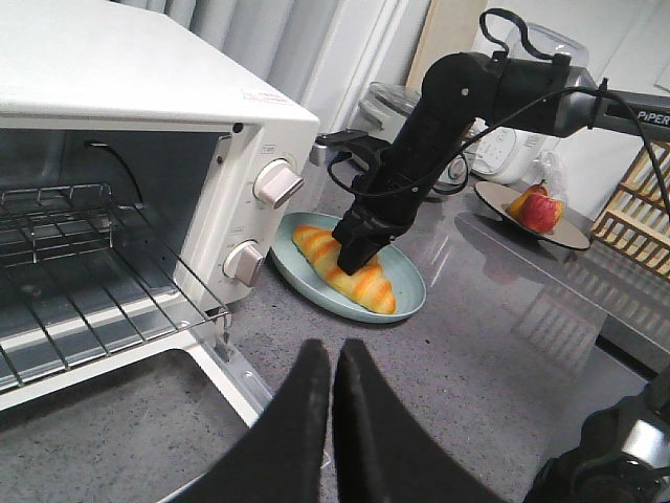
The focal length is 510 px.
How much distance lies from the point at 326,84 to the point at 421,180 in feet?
2.09

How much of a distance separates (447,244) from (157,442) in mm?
564

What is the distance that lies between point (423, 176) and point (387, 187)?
3.6 centimetres

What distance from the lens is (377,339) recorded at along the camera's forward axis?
0.53 metres

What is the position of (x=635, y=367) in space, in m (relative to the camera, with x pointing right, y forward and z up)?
(0.487, 0.845, -0.221)

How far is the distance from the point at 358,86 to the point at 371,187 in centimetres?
68.1

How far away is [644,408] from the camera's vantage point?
1.481 ft

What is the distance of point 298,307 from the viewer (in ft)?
1.71

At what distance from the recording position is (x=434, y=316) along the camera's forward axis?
0.61 m

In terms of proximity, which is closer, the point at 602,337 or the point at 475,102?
the point at 475,102

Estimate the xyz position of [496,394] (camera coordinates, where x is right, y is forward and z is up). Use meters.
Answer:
(0.164, 0.527, -0.166)

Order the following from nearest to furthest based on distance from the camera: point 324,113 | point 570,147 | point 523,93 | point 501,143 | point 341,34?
1. point 523,93
2. point 341,34
3. point 324,113
4. point 501,143
5. point 570,147

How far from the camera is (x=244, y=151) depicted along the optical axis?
1.148 feet

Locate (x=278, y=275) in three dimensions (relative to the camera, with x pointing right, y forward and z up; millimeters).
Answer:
(-61, 554, -48)

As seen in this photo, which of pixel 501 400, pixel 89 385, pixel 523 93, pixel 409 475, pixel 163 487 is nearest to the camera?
pixel 409 475

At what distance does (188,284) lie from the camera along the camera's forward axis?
39.8cm

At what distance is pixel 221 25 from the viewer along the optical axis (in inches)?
30.22

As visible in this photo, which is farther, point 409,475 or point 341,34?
point 341,34

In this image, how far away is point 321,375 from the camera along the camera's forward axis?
9.3 cm

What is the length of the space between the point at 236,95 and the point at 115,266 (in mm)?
179

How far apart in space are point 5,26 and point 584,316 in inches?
30.55

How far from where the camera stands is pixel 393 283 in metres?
0.63
